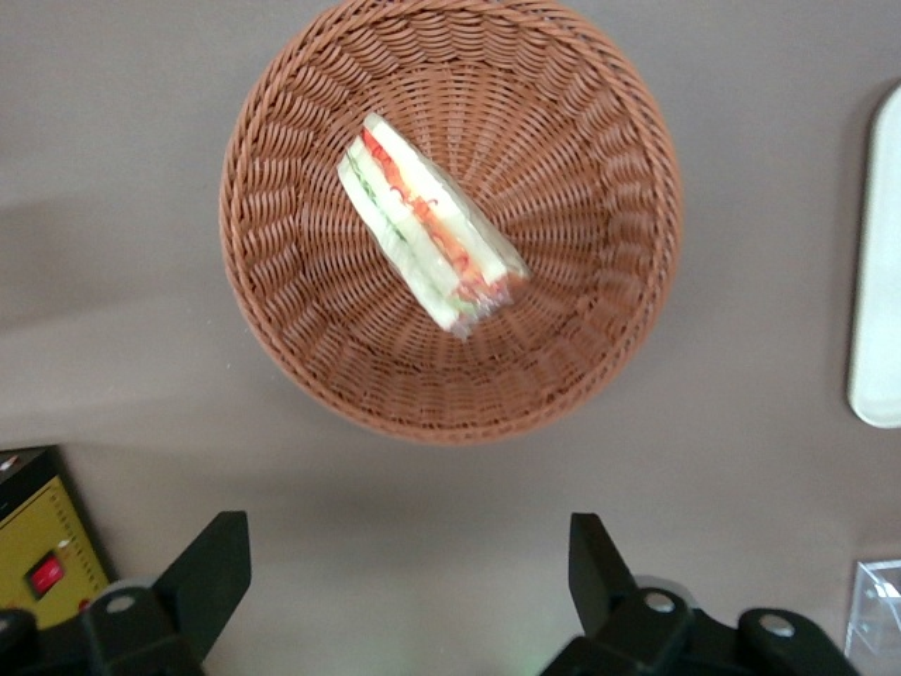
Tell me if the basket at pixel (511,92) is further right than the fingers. yep
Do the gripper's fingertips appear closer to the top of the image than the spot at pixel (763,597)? yep
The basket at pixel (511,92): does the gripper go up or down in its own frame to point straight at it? up
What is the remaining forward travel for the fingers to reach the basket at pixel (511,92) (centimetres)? 22.2
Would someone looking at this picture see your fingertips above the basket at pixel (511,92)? nope
